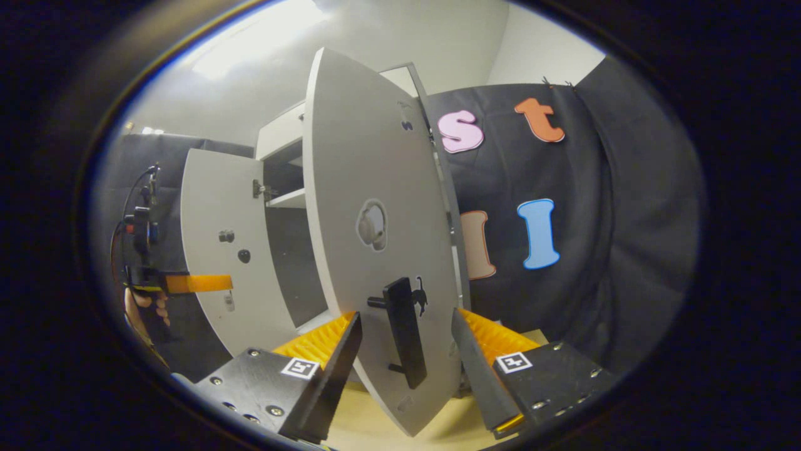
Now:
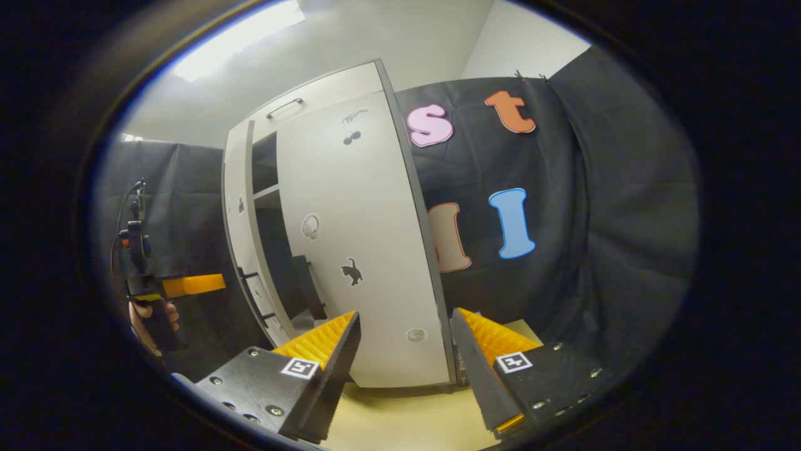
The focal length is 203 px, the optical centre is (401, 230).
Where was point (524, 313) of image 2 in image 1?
[543, 323]
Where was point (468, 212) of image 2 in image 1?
[496, 221]
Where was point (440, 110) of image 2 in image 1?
[471, 116]
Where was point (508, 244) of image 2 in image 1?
[533, 254]
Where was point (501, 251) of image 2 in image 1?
[526, 261]
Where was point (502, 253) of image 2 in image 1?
[526, 263]
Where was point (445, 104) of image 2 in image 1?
[475, 110]
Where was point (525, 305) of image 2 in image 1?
[545, 316]
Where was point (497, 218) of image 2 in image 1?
[524, 228]
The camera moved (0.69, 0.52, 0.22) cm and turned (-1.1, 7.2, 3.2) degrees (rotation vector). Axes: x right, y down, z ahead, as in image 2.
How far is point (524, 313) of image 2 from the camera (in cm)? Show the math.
Match in image 1: (543, 323)
Lens distortion: too large to triangulate
Depth ≈ 69.2 cm
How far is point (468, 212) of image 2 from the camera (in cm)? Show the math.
Match in image 1: (496, 221)
Lens distortion: small
Without the rotation = (496, 221) rotated by (1.1, -7.2, -3.2) degrees = (466, 213)
Parallax in x = 466 − 468 = -2 px, too small to triangulate
Depth ≈ 75.9 cm
